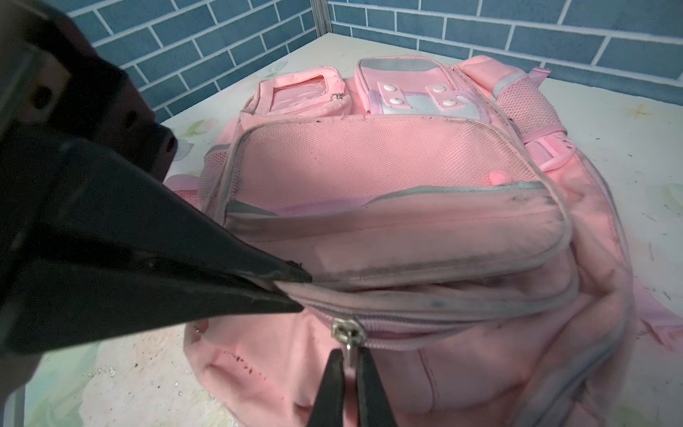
[request] Let me know the depth of the surface at column 154, row 217. I need it in cm.
[reply] 6.3
[request] Compute the depth of the surface at column 556, row 396 in camera coordinates. I need it in cm.
[reply] 11.1
[request] Am I right that the surface at column 201, row 136 is closer to the camera than the surface at column 186, row 80, or not? Reply YES or NO.
[reply] YES
[request] How much extra distance from the camera does the surface at column 524, row 198 have compared with the surface at column 537, row 243? I need it in cm.
[reply] 2.1
[request] What's the depth to the surface at column 294, row 143? I need it in cm.
[reply] 18.6
